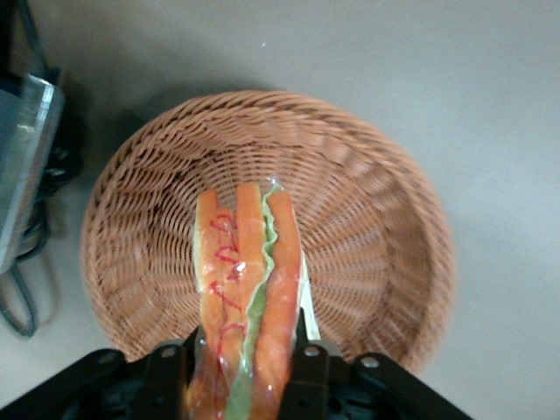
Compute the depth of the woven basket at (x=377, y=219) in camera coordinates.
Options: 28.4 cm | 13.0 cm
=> 28.4 cm
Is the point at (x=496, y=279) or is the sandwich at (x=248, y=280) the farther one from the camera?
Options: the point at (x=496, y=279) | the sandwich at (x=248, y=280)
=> the point at (x=496, y=279)
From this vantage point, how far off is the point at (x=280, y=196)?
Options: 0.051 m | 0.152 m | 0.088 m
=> 0.152 m
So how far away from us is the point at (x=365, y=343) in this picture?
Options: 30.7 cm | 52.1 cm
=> 30.7 cm
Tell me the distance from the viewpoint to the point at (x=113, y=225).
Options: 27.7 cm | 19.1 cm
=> 27.7 cm
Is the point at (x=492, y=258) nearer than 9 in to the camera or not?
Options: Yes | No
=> No
